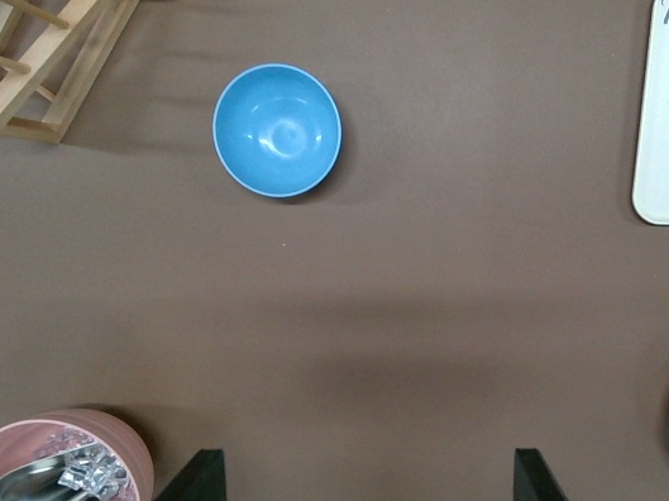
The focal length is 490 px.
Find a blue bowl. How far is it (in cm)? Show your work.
Pixel: (276, 117)
Endpoints: (276, 63), (276, 196)
Size in the image = 196 - 63 = 133 px
True size ≈ 13.6 cm
Distance from the camera = focal length × true size / size in the image = 490 × 13.6 / 133 = 50.1 cm
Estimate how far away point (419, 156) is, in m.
0.560
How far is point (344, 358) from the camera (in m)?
0.601
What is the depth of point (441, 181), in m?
0.564
